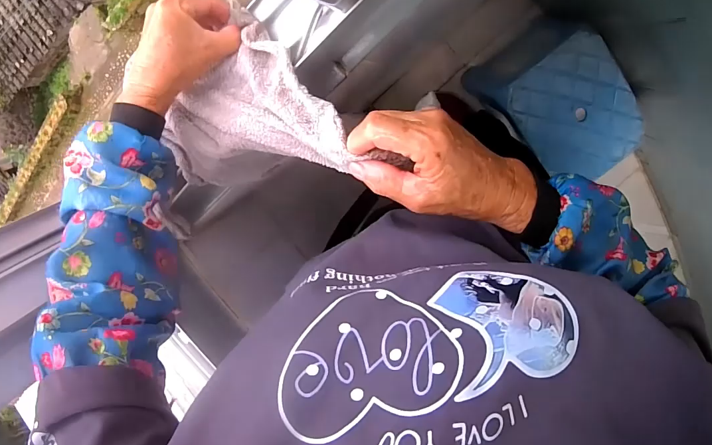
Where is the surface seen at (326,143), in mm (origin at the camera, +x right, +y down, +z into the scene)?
(-22, -61, 314)

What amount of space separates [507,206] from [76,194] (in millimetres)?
323

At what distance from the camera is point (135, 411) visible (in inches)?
8.05

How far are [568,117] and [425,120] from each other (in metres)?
0.578

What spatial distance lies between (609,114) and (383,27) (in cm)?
57.0

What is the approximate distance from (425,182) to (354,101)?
0.822 meters

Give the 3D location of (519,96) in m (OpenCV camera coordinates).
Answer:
(0.314, -0.222, 0.698)

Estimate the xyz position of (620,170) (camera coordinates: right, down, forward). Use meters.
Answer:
(0.769, -0.127, 0.987)

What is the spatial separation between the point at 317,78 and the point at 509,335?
268 millimetres

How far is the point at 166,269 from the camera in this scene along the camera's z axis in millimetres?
332

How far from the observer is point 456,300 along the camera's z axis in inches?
8.45

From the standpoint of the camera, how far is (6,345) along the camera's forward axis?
0.233m

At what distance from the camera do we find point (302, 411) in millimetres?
177

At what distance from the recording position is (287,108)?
0.317 meters

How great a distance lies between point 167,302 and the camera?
0.982 feet

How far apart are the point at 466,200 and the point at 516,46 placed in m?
0.983

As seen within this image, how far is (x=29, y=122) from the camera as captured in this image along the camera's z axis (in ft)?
19.333

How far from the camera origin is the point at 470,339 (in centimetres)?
18.6
